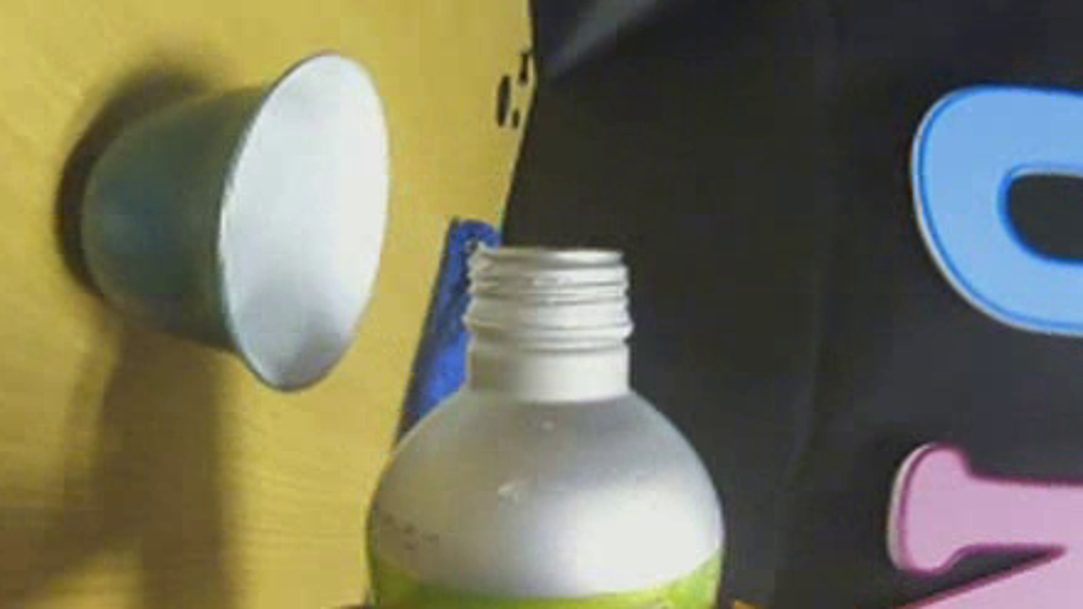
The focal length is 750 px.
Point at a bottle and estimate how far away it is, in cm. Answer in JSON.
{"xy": [543, 538], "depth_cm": 11.0}
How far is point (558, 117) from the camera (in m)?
0.708
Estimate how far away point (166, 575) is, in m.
0.202
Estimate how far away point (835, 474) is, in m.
0.537
